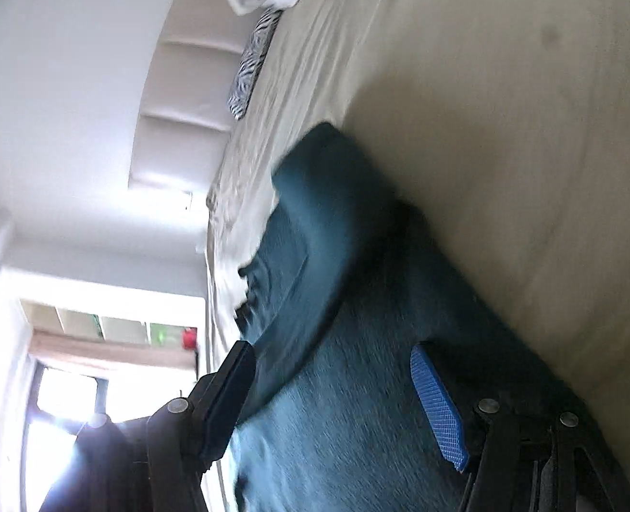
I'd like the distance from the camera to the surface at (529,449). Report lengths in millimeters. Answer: 49 millimeters
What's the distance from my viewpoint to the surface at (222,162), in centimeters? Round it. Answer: 171 centimeters
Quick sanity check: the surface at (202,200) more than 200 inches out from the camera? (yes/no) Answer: no
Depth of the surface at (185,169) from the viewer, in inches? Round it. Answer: 67 inches
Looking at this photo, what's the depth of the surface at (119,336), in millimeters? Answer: 2413 millimeters
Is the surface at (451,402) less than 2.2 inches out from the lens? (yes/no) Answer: no
